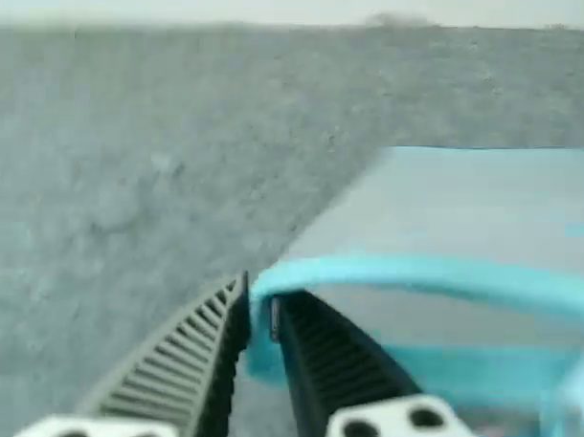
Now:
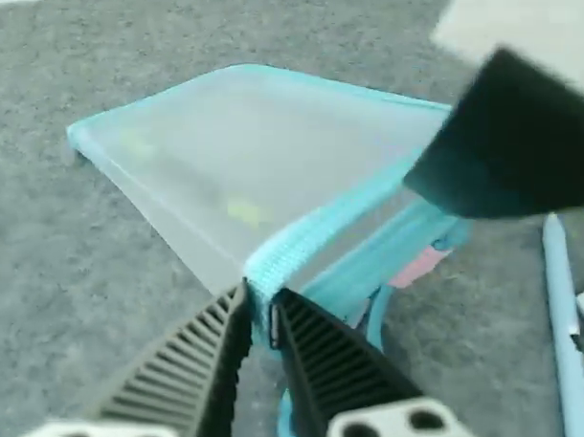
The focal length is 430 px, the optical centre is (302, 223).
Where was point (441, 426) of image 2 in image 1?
on the gripper
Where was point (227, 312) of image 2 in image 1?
on the gripper
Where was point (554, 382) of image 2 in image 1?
out of view
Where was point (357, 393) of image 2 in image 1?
on the gripper
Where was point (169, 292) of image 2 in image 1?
hidden
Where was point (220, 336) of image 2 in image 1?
on the gripper
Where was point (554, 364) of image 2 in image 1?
out of view
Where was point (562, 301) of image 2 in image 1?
out of view
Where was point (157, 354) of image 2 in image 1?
on the gripper
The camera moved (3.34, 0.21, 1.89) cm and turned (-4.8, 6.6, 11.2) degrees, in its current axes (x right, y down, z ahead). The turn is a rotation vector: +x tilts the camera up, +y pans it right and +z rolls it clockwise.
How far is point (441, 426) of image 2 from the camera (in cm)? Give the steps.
In image 1: it moves with the camera, so can't triangulate
Estimated depth ≈ 7.5 cm
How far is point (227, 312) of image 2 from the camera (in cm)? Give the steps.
In image 1: it moves with the camera, so can't triangulate
Estimated depth ≈ 11.1 cm
